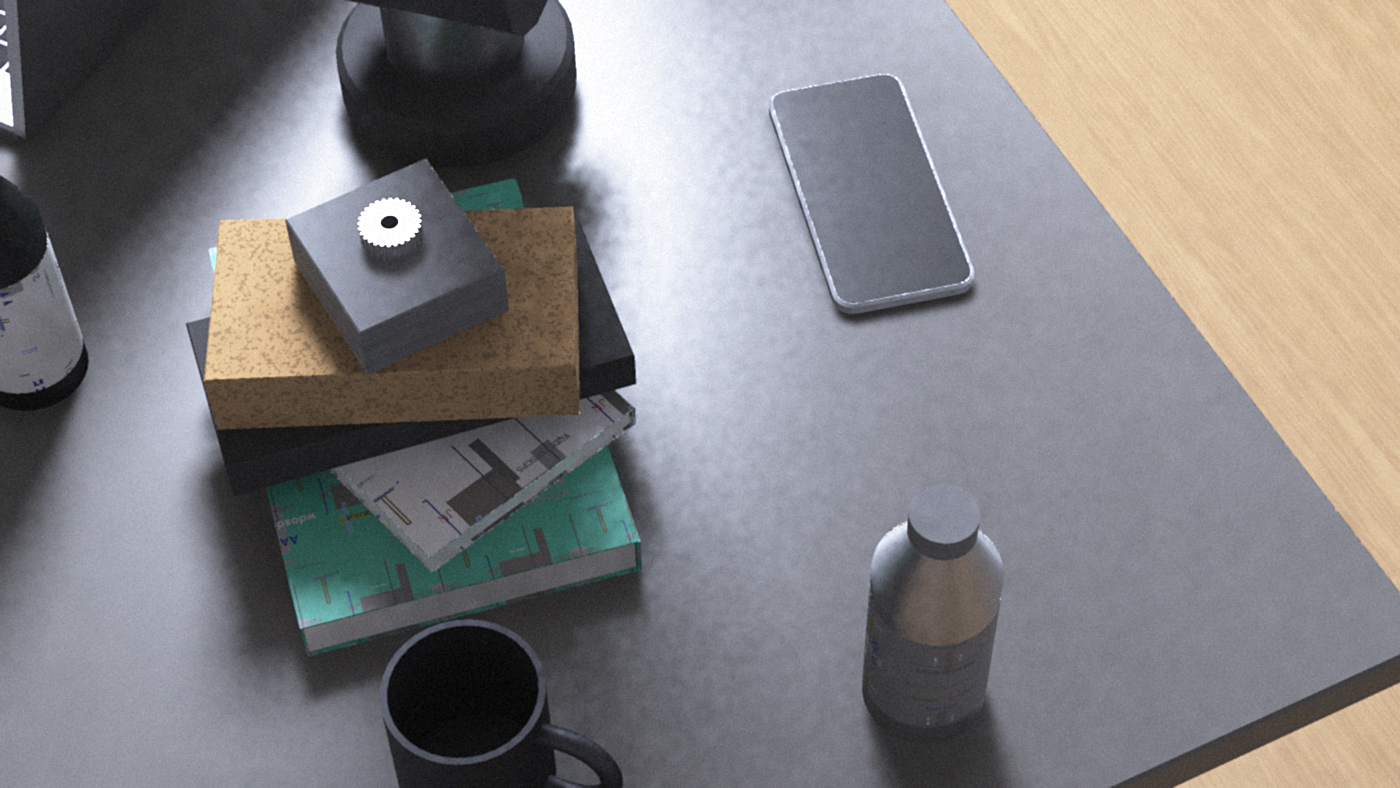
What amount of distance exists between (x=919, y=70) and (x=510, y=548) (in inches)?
15.59

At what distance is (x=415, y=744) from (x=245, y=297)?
0.737ft

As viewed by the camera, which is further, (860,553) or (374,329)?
(860,553)

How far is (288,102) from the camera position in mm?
1391

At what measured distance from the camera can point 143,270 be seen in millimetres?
1320

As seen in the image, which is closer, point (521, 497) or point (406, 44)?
point (521, 497)

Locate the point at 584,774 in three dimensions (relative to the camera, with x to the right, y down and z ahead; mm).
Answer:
(-53, 173, 1139)

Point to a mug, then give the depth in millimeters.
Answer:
(477, 713), 1153 millimeters

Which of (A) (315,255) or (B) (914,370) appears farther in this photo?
(B) (914,370)

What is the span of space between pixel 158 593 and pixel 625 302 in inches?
11.13

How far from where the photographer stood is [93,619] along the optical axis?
3.908ft

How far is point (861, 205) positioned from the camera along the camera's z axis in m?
1.330

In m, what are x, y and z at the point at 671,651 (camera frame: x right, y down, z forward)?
(-0.013, 0.121, 1.177)

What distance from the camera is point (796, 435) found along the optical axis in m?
1.251

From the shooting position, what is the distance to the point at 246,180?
4.450ft

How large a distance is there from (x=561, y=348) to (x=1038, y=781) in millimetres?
294

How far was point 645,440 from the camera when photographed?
1250 millimetres

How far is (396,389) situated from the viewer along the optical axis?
115.9cm

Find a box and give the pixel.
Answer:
[402, 289]
